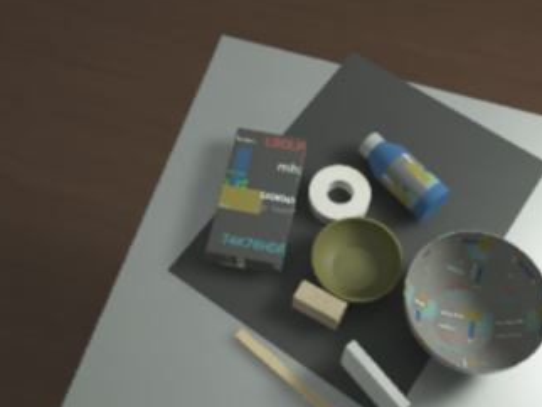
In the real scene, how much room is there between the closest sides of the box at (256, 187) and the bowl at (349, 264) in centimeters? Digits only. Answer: 3.1
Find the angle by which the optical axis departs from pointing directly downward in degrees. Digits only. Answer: 27
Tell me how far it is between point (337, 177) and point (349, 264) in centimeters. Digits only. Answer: 10.3
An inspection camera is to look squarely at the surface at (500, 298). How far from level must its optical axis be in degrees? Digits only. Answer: 48
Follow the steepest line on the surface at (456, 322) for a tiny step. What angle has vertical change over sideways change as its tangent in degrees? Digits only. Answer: 0
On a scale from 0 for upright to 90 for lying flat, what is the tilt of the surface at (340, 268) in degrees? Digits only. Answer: 87
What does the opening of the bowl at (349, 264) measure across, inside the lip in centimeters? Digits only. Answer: 9.3
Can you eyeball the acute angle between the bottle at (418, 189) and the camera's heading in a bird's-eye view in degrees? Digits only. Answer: 41
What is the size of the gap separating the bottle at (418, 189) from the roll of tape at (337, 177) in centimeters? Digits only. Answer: 1.2
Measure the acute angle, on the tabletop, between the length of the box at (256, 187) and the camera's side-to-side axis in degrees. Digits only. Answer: 79
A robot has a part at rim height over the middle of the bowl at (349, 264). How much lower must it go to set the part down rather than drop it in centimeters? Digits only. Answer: 3.0
